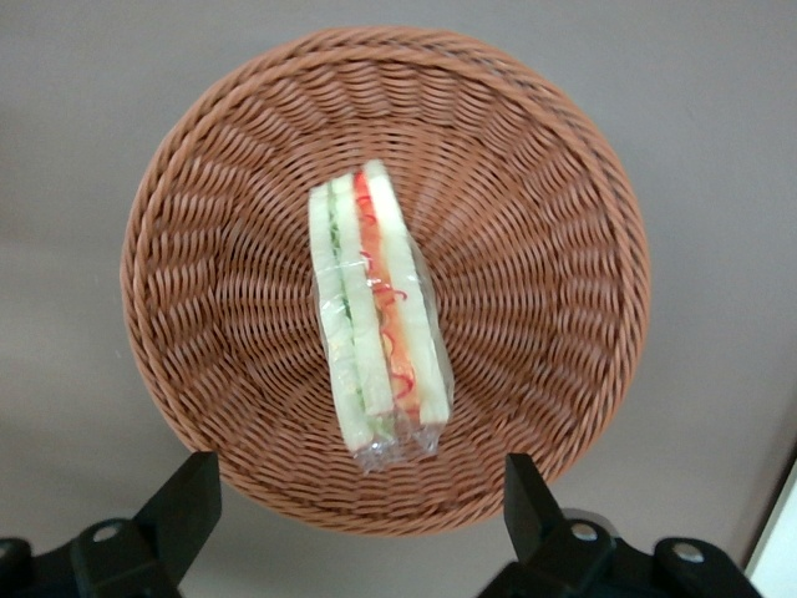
What does the round reddish-brown wicker basket at (223,176) measure across? Answer in centimeters. Just the number.

28.8

distance from the round reddish-brown wicker basket at (223,176) to the plastic-wrapped triangular white-bread sandwich at (377,318)? Answer in centimeters. Just the number.

13.3

Nearer to camera: the plastic-wrapped triangular white-bread sandwich at (377,318), or the round reddish-brown wicker basket at (223,176)?

plastic-wrapped triangular white-bread sandwich

